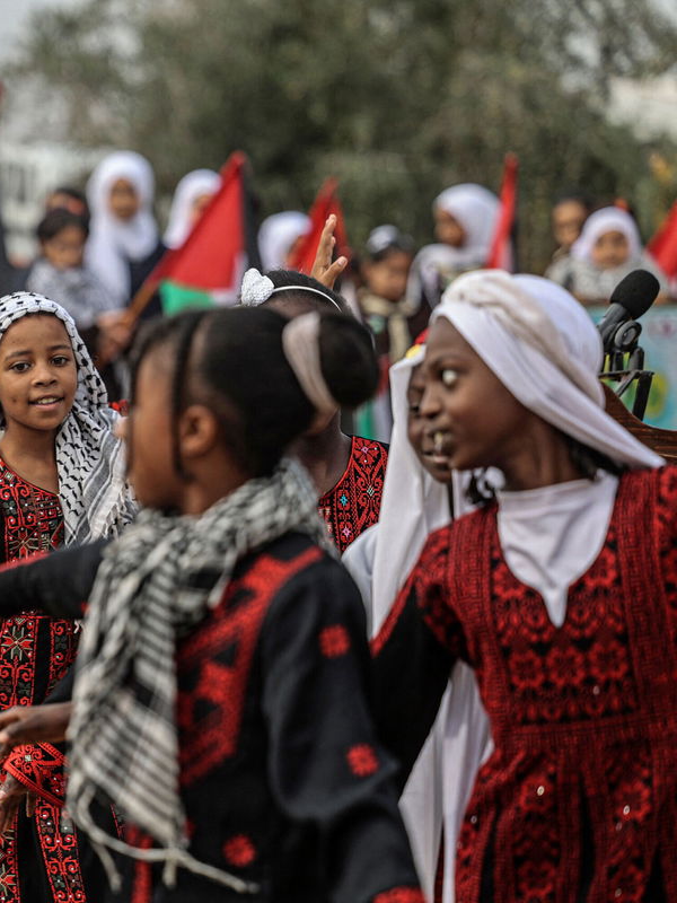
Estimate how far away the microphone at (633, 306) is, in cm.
749.8
